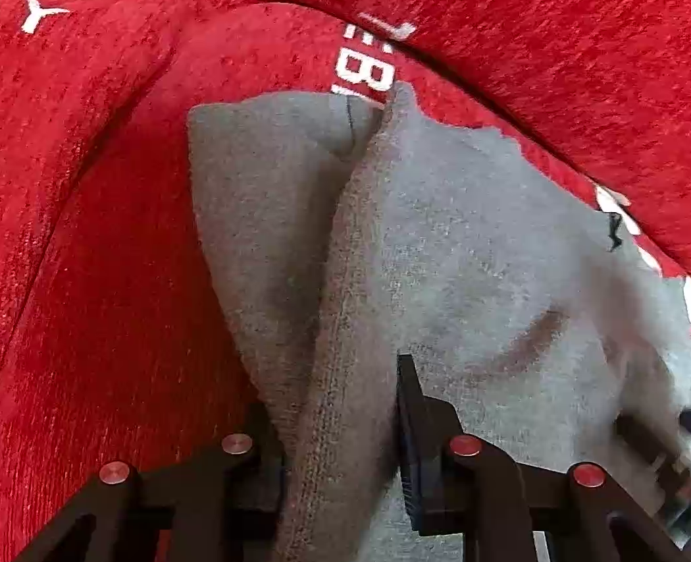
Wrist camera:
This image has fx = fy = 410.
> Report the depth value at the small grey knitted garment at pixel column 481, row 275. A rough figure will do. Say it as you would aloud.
One hundred sixty-four millimetres
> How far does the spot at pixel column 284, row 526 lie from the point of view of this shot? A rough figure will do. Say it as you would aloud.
Seventy-four millimetres
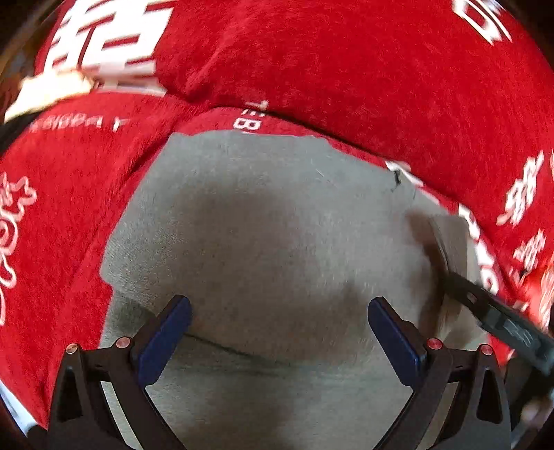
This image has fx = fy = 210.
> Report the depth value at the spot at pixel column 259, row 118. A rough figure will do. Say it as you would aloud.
Two hundred fifty millimetres
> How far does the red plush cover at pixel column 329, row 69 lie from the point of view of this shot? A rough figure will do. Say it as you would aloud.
One hundred seventy-nine millimetres
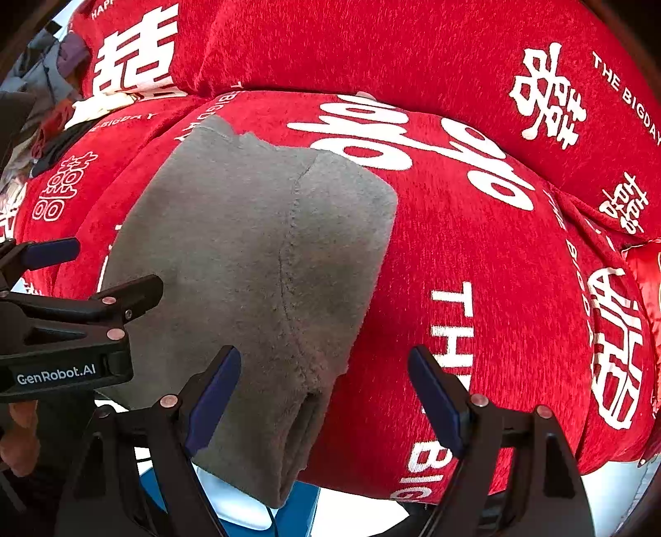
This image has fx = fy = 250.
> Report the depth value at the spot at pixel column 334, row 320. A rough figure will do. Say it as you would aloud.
One hundred forty millimetres
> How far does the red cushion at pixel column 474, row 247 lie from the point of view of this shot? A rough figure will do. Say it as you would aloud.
Two hundred eleven millimetres
